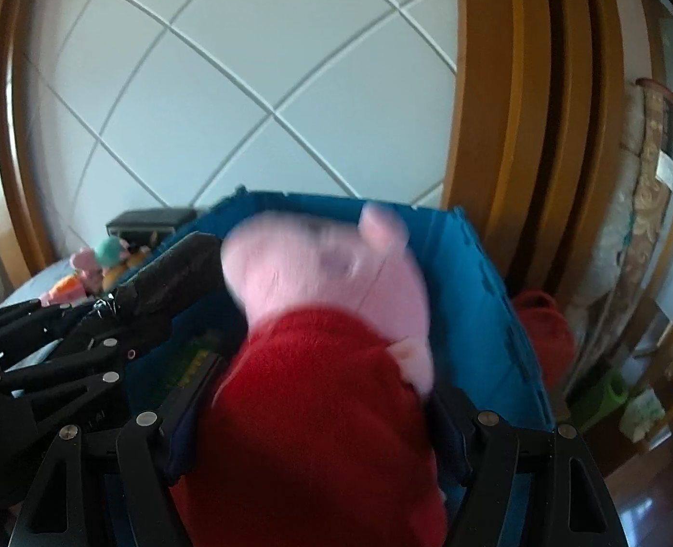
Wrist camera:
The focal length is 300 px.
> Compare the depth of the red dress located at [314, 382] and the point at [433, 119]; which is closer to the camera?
When the red dress located at [314, 382] and the point at [433, 119] are compared by distance to the camera, the closer is the red dress located at [314, 382].
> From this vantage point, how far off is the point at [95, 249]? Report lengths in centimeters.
The point at [95, 249] lies at roughly 60.5 centimeters from the camera.
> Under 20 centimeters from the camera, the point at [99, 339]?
yes
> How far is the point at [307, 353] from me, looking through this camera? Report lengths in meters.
Looking through the camera, the point at [307, 353] is about 0.085 meters away.
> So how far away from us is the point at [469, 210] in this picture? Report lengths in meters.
The point at [469, 210] lies at roughly 0.631 meters from the camera.
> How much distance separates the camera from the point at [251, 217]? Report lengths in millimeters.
Along the camera's viewing axis, the point at [251, 217] is 519 millimeters out.
